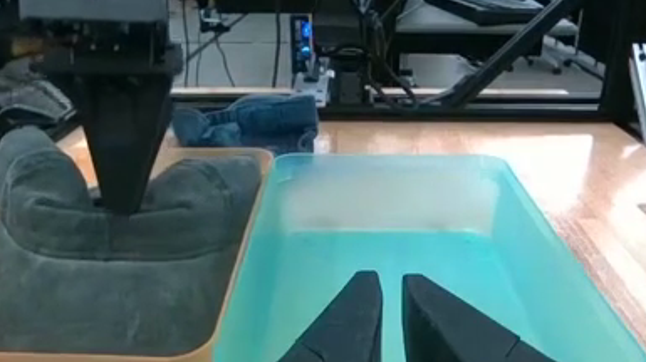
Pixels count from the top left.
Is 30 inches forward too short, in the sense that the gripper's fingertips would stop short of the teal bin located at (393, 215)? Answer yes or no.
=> No
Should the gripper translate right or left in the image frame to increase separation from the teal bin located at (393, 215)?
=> Left
